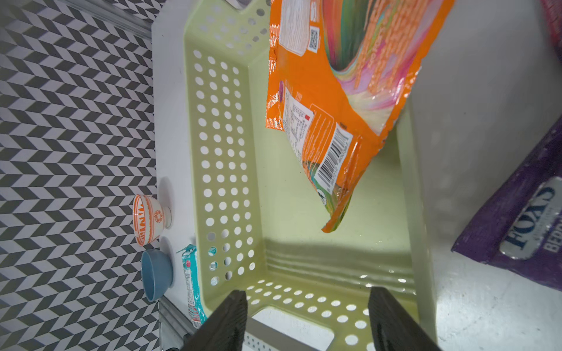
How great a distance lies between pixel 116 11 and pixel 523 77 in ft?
2.69

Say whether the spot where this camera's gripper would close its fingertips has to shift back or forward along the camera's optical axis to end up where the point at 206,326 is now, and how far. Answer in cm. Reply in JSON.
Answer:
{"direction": "back", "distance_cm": 2.9}

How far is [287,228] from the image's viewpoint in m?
0.23

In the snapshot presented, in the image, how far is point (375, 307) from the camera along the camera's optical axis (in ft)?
0.27

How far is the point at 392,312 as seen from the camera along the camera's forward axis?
0.237 ft

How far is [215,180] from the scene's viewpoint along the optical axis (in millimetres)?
228

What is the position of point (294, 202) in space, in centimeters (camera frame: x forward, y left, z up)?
(22.3, -0.1, -2.1)

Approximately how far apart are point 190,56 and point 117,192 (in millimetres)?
514

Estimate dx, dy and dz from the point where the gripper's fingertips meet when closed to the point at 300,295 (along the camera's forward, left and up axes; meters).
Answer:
(0.100, -0.007, -0.054)

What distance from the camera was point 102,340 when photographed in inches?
20.14

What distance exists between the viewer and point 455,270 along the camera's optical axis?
0.437 ft

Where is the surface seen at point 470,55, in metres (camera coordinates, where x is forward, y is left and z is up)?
(0.126, -0.114, 0.077)

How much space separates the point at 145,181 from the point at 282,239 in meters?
0.57

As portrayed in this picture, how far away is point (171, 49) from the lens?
46.3cm

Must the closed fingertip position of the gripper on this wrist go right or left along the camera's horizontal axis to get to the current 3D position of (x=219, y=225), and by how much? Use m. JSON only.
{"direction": "left", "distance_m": 0.084}

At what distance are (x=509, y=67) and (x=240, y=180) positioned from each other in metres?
0.24

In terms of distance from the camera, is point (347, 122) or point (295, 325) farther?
point (295, 325)

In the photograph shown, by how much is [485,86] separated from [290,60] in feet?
0.42

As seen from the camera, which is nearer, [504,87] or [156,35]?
[504,87]

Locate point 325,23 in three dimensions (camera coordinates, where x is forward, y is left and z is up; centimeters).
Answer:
(10.6, -1.7, 8.0)

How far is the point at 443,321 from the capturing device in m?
0.14

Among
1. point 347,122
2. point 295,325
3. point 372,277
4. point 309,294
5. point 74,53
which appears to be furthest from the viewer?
point 74,53

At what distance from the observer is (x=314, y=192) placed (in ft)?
0.67

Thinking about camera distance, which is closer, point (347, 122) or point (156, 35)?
point (347, 122)

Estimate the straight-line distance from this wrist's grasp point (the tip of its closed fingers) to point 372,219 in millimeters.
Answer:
100

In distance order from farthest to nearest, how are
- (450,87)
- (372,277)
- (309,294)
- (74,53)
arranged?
1. (74,53)
2. (309,294)
3. (372,277)
4. (450,87)

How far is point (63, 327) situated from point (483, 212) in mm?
807
